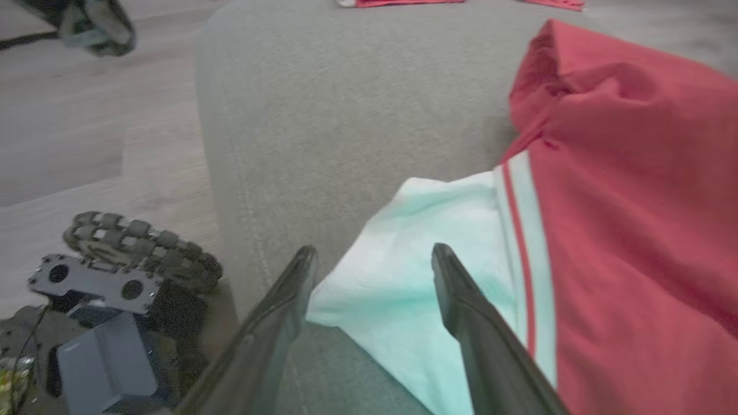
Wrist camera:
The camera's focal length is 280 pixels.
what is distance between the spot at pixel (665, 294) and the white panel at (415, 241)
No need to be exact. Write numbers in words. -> Eleven centimetres
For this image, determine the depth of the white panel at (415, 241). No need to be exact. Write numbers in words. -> Fourteen centimetres
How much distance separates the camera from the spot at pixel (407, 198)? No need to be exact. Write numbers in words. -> Fourteen centimetres
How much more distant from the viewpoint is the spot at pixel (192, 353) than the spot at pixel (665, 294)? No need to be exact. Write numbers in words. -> Twenty-five centimetres
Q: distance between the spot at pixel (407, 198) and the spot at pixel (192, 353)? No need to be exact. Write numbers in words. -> Thirty-eight centimetres
